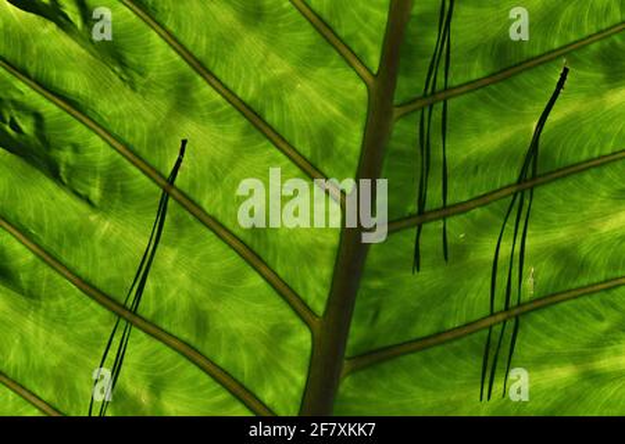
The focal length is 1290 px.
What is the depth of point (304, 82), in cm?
64.3
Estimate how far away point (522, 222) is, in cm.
65.2
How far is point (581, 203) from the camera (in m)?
0.65
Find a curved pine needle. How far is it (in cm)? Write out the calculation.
Position in the image: (521, 255)
Edges: (488, 397), (565, 67)
Apparent size = sqrt((565 - 488)^2 + (397 - 67)^2) = 339 px
Real size: about 17.0 cm
Distance = focal length * real size / apparent size = 1290 * 17.0 / 339 = 64.7 cm
